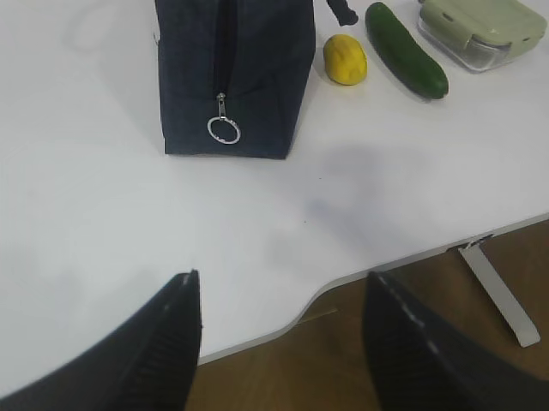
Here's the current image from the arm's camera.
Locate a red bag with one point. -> not visible
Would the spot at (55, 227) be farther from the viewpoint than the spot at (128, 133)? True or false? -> false
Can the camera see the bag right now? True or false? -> true
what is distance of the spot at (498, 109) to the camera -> ~0.523 m
